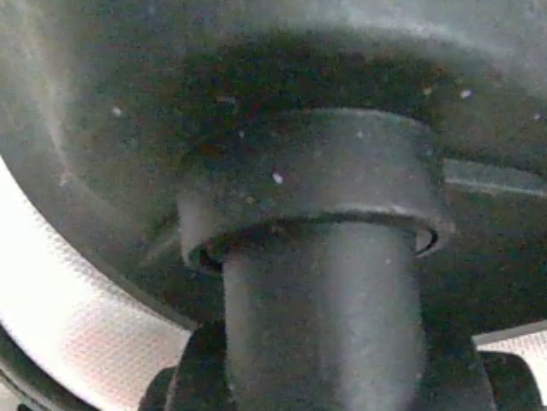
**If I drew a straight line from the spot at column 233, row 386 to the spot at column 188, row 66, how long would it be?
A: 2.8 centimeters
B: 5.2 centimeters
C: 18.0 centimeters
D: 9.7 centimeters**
A

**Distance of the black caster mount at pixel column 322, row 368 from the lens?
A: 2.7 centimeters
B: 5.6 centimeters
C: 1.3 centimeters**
B

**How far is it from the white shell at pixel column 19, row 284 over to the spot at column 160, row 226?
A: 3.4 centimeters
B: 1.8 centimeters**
A

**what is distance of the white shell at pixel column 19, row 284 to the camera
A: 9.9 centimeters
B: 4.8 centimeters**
A

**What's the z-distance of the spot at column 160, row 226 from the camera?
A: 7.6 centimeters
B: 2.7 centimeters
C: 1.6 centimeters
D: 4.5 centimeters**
A

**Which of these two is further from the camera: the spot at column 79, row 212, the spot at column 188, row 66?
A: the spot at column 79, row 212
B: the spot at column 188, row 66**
A

